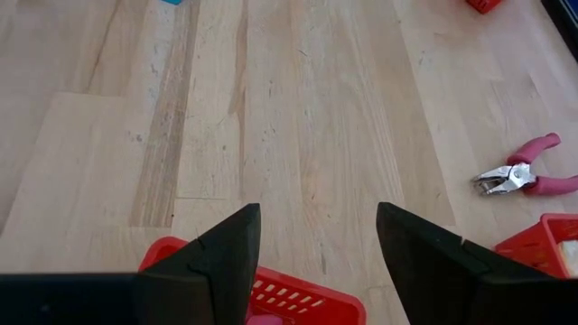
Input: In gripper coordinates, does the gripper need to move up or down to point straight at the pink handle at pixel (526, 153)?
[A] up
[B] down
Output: B
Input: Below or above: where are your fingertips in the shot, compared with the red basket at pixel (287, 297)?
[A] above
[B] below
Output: A
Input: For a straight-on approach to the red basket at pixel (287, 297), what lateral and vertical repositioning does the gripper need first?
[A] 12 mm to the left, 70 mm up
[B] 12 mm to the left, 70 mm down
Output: B
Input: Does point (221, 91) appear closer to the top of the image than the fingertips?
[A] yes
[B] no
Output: A
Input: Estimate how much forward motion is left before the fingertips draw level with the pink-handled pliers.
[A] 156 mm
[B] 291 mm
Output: A
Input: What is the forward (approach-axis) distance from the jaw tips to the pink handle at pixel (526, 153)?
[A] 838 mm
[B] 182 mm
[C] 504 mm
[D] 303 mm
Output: B
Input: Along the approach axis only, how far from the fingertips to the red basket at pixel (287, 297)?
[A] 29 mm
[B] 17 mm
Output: A
